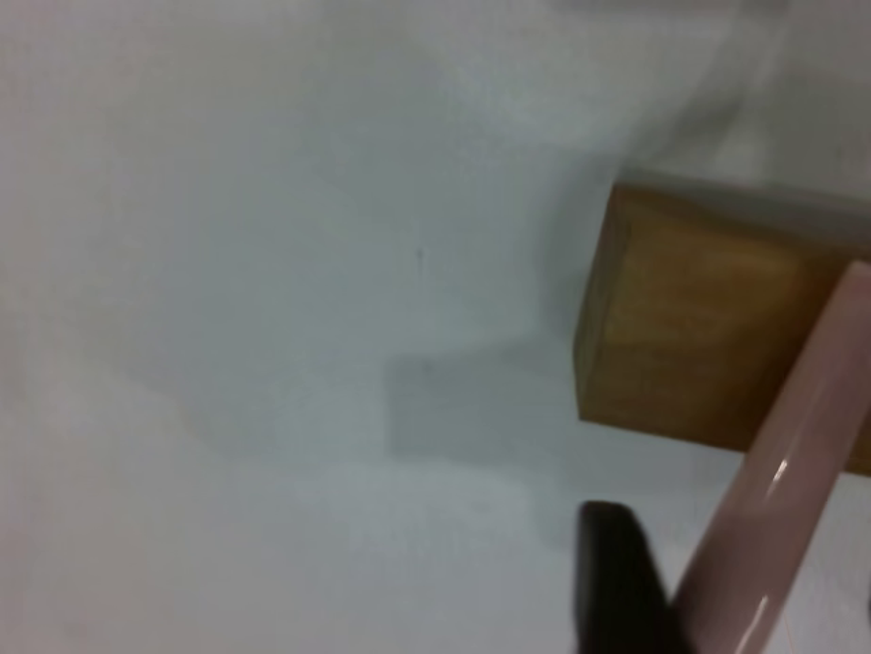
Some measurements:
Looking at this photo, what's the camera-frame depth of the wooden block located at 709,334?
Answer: 4.7 inches
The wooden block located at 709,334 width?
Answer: 1.3 inches
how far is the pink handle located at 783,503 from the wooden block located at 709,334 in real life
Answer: 1.0 inches
